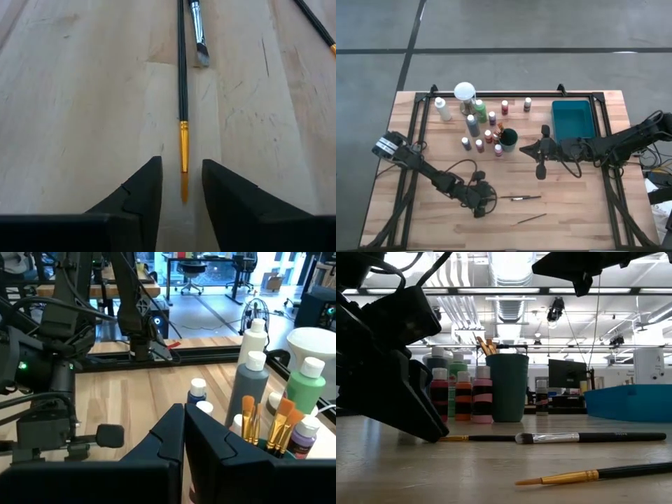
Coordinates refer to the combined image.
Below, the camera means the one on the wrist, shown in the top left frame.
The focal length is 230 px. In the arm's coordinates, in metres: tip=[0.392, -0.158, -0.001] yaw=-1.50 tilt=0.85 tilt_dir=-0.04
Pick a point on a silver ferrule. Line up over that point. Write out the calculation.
Silver ferrule: pixel (198, 28)
Going straight down, the gripper lands at: (182, 167)
Offset right in the image ≈ 0.007 m
Offset up in the image ≈ 0.072 m
Image right, in the arm's axes = (cos(yaw), sin(yaw)) = (cos(-1.50), sin(-1.50)) = (0.071, -0.997)
Image up, in the arm's axes = (-sin(yaw), cos(yaw)) = (0.997, 0.071)
Move = offset right · image right + offset up · image up = 0.007 · (0.071, -0.997) + 0.072 · (0.997, 0.071) = (0.072, -0.002) m
Goal = tip + move = (0.392, -0.158) + (0.072, -0.002) = (0.464, -0.160) m
Length of the move = √(0.072² + (-0.002)²) = 0.072 m
Already lined up (within 0.02 m)? 0.072 ≥ 0.02, so no
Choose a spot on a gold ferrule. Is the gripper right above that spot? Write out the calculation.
Gold ferrule: pixel (183, 143)
Going straight down, the gripper lands at: (182, 167)
Offset right in the image ≈ -0.004 m
Offset up in the image ≈ 0.005 m
Image right, in the arm's axes = (cos(yaw), sin(yaw)) = (cos(-1.50), sin(-1.50)) = (0.071, -0.997)
Image up, in the arm's axes = (-sin(yaw), cos(yaw)) = (0.997, 0.071)
Move = offset right · image right + offset up · image up = -0.004 · (0.071, -0.997) + 0.005 · (0.997, 0.071) = (0.005, 0.004) m
Goal = tip + move = (0.392, -0.158) + (0.005, 0.004) = (0.397, -0.154) m
Length of the move = √(0.005² + 0.004²) = 0.006 m
Lined up (within 0.02 m)? 0.006 < 0.02, so yes
